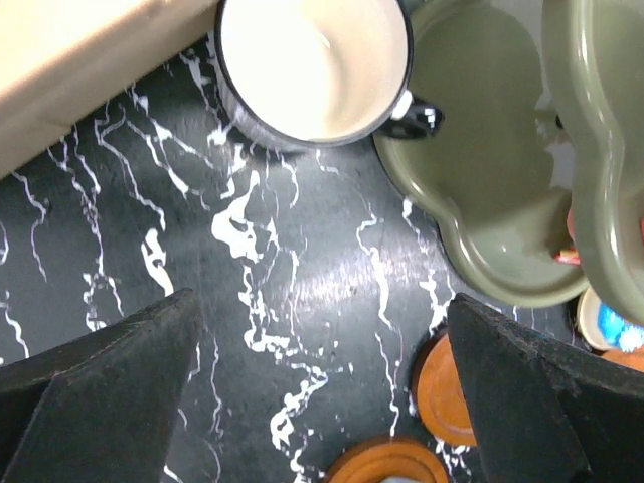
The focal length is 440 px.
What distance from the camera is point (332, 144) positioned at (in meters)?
0.198

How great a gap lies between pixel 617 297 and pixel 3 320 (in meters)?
0.334

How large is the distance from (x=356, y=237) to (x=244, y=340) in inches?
4.17

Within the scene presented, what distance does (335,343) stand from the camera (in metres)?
0.317

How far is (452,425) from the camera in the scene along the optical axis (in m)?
0.339

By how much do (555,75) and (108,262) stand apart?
0.261 meters

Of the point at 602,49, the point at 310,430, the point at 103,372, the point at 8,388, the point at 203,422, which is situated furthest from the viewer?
the point at 310,430

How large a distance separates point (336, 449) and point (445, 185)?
21.5 cm

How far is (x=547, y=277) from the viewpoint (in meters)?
0.345

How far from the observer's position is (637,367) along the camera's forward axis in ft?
1.245

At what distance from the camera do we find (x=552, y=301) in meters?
0.336

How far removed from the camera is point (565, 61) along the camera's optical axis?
16.8 cm

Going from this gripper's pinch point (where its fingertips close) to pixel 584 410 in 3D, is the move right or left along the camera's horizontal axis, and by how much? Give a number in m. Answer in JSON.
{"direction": "right", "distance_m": 0.042}

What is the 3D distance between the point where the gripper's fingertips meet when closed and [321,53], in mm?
116

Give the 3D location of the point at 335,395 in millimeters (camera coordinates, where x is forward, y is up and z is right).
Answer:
(324, -115, 10)

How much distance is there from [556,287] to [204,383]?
27.8 centimetres

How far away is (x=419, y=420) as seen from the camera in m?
0.343

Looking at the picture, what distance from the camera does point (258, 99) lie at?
0.614 feet

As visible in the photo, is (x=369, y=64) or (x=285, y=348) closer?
(x=369, y=64)

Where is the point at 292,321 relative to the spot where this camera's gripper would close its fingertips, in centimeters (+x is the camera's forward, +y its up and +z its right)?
(15.8, -3.7, -2.1)

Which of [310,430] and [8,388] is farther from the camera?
[310,430]

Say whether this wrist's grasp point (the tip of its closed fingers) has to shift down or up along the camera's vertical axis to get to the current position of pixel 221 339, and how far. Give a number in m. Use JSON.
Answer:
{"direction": "down", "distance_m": 0.048}

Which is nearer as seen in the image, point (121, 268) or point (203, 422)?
point (121, 268)

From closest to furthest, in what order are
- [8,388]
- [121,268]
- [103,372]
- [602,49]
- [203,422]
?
1. [8,388]
2. [103,372]
3. [602,49]
4. [121,268]
5. [203,422]

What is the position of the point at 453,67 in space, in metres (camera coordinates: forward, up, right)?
(0.301, 0.121, 0.092)

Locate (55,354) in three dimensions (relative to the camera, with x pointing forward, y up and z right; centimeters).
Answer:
(8.9, -2.3, -5.5)

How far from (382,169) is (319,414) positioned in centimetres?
18.5
